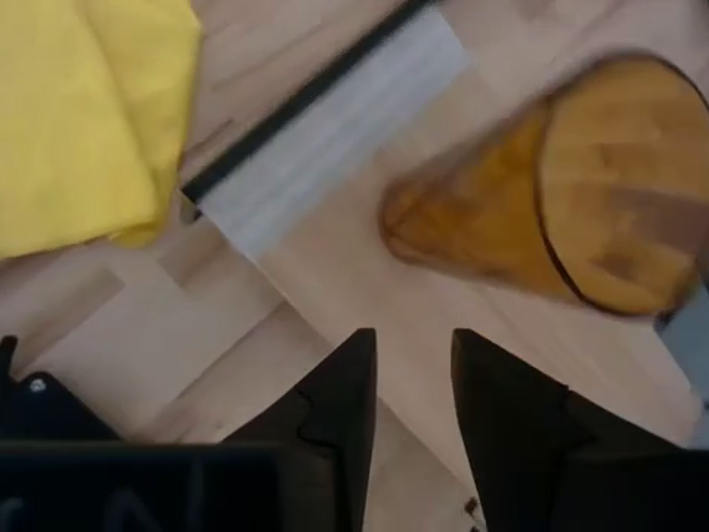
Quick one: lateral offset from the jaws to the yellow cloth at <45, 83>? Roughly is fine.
left: 10 in
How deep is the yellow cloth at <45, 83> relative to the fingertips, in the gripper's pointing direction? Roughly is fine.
about 11 in
